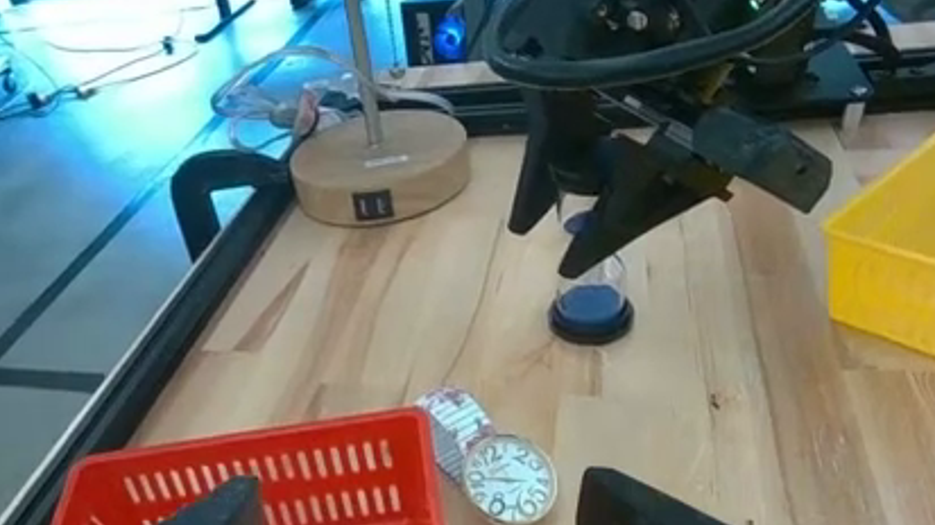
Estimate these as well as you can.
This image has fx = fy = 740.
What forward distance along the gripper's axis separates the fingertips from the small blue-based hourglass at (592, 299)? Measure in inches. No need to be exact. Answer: 12
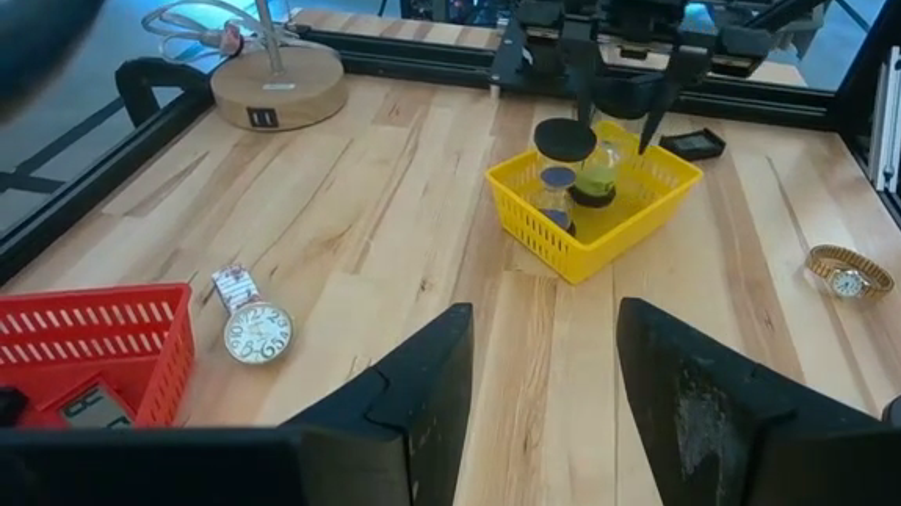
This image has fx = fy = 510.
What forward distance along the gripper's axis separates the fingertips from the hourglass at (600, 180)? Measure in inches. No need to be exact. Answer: 13
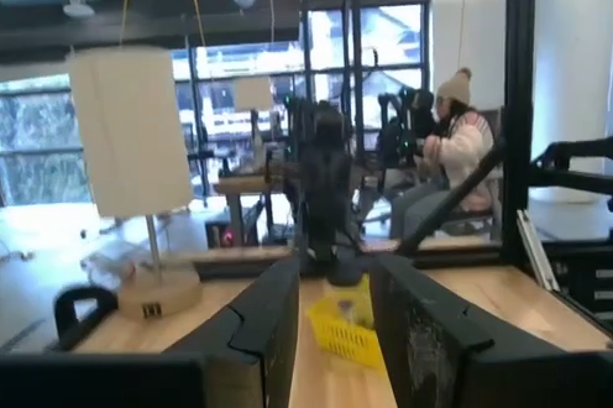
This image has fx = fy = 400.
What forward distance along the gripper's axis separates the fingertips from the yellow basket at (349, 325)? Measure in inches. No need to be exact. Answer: 12
